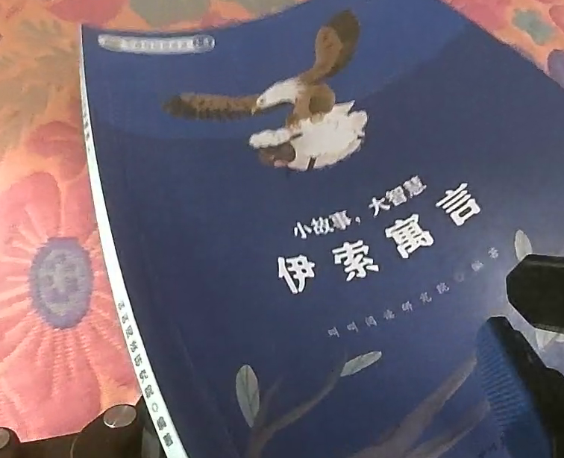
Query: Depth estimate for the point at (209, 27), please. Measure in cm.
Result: Approximately 21.9 centimetres.
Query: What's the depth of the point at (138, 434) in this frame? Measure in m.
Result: 0.079 metres.
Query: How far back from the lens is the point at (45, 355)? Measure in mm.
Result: About 154 millimetres.
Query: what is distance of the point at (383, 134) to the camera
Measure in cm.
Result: Around 16.5 centimetres.
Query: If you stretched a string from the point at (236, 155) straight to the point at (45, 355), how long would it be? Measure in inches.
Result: Best guess: 4.2 inches.
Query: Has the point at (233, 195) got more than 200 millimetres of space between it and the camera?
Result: no
